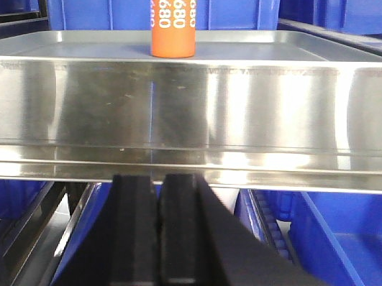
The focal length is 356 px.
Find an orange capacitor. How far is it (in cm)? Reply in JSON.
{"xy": [173, 13], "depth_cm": 33.9}
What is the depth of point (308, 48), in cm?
42.1
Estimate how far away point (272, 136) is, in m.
0.26
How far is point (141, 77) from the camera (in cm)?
25.2
